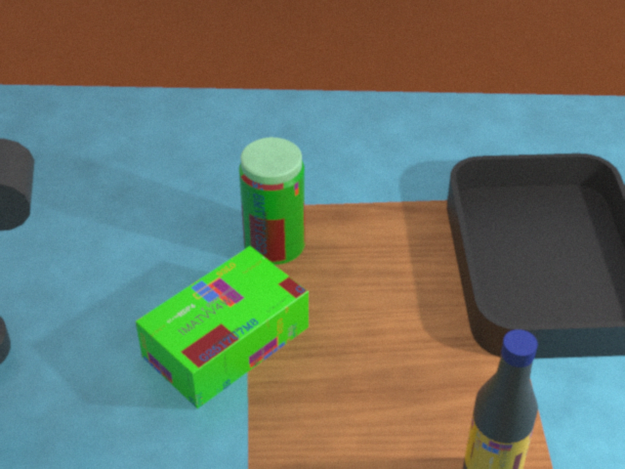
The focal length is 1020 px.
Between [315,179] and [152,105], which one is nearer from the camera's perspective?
[315,179]

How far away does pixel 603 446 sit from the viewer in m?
1.109

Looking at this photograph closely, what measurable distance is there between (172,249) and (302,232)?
175 millimetres

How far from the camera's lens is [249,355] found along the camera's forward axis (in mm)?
1162

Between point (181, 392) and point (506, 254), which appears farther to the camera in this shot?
point (506, 254)

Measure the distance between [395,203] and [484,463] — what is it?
466 millimetres

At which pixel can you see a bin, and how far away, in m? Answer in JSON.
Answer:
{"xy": [541, 251], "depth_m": 1.315}

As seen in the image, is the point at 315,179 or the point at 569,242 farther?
the point at 315,179

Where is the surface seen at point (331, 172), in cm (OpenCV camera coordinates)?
(2.7, -8.7, 143.1)

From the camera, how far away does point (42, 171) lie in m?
1.433

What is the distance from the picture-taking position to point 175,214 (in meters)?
1.370

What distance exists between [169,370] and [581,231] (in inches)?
22.63

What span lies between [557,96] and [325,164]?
15.37 inches

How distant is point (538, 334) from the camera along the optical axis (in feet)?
3.814

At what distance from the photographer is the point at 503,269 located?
4.242ft

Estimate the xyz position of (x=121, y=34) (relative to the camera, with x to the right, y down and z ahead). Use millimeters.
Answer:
(-567, -594, 3019)

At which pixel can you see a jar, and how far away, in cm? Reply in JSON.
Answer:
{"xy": [272, 198], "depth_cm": 121.4}

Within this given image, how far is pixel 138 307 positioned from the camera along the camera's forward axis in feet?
4.108

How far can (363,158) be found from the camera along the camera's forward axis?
1.452 metres
